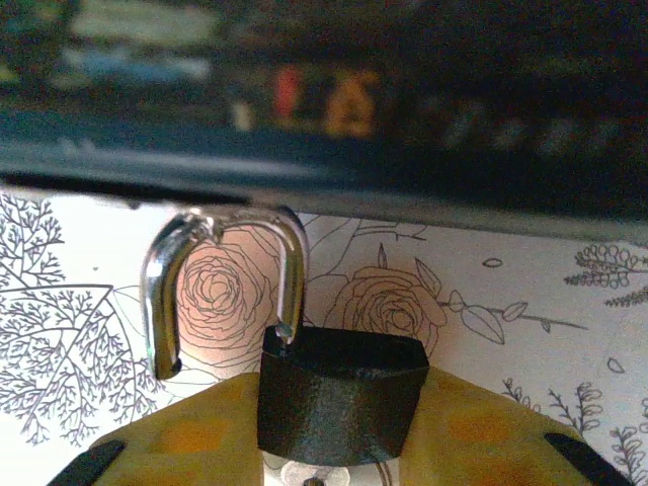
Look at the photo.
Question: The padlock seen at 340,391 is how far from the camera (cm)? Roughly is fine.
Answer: About 8 cm.

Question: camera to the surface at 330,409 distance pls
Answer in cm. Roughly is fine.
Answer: About 8 cm.

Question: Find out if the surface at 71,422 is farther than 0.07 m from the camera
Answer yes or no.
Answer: Yes.

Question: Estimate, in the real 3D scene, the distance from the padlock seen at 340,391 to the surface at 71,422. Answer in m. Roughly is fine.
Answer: About 0.08 m.

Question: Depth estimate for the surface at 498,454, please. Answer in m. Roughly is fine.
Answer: About 0.06 m.

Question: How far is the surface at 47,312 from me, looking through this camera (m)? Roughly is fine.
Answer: About 0.10 m.

